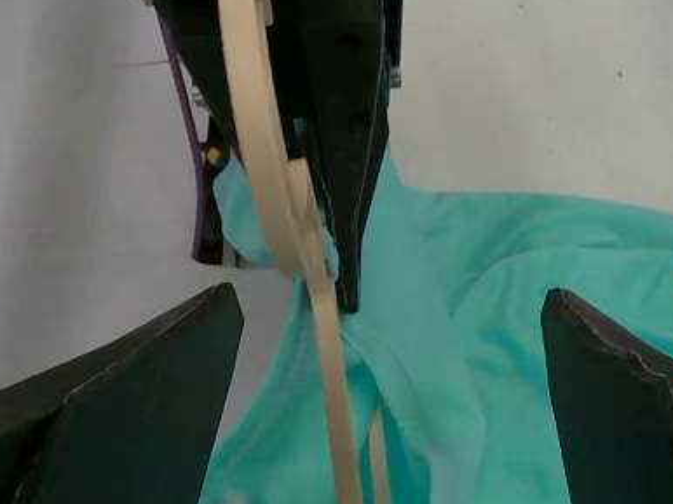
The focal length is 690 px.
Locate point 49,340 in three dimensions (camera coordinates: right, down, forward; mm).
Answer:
(-222, 69, 563)

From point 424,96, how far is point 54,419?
0.553m

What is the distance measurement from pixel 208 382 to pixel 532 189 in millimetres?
448

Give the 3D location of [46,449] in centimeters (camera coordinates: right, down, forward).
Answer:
(-3.1, 2.1, 7.8)

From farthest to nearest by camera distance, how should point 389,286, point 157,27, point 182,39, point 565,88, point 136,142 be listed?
point 157,27
point 136,142
point 565,88
point 389,286
point 182,39

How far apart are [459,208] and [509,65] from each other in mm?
169

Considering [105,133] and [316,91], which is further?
[105,133]

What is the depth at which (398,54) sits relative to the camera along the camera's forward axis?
24.1 cm

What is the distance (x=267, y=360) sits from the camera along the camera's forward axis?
517mm

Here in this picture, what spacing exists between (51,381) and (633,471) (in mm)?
79

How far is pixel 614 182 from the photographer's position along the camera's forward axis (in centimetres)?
52.6

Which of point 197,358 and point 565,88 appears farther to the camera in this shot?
point 565,88

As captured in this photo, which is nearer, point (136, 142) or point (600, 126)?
point (600, 126)

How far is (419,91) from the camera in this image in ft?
1.981

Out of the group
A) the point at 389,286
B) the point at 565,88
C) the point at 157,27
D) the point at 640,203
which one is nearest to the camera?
the point at 389,286

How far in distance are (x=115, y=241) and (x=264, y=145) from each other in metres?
0.488

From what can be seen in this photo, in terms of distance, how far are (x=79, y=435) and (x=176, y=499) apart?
0.130 ft

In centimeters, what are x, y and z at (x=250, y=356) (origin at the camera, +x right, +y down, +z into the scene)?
(-6.3, 7.7, 52.0)

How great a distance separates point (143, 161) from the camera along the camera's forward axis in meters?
0.629

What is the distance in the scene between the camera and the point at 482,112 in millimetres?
581

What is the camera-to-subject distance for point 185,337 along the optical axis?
121 millimetres

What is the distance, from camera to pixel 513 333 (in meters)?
0.461

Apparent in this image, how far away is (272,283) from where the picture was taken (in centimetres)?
54.5
